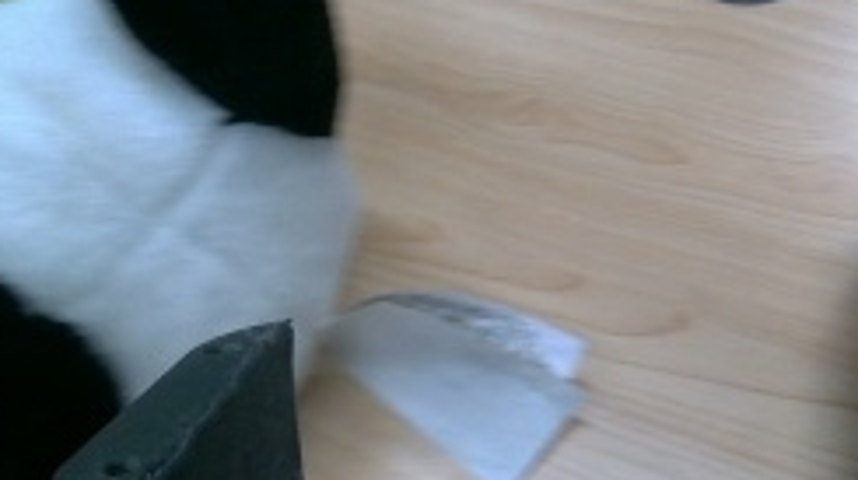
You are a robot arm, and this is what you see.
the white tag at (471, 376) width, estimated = 44 mm.
